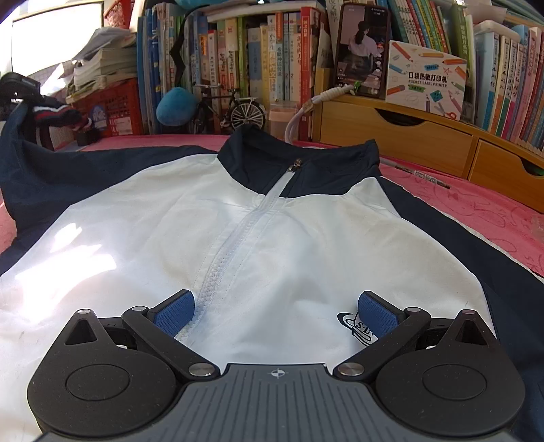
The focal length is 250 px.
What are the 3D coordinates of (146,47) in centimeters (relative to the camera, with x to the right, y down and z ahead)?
(-26.2, -37.6, 35.5)

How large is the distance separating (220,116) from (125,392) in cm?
47.4

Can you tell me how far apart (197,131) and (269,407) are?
1.619 feet

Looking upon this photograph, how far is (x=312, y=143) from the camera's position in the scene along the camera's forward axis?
1.228 ft

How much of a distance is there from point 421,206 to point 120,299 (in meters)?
0.248

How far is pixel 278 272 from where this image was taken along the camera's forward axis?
15.6cm

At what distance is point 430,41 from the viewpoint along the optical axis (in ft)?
0.856

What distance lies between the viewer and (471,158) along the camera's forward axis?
285 mm

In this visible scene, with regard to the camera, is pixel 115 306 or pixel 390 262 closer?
pixel 115 306

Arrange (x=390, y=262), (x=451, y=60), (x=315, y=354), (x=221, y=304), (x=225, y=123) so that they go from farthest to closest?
(x=225, y=123) > (x=451, y=60) > (x=390, y=262) > (x=221, y=304) > (x=315, y=354)

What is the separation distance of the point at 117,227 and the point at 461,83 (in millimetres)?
446

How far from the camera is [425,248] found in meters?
0.161

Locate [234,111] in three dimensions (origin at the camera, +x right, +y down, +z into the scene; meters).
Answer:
(-0.077, -0.222, 0.414)

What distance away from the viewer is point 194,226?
0.644ft

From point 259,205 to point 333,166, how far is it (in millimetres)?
114

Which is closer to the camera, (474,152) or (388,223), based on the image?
(388,223)

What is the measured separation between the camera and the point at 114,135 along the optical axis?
50.2 centimetres

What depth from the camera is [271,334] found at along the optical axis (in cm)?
12.3

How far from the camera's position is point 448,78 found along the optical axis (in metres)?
0.239

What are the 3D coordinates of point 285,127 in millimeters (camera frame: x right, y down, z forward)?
(12, -169, 378)

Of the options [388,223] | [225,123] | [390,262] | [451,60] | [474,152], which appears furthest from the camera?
[225,123]

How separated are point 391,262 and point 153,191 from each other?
234 mm

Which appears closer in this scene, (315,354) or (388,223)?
(315,354)
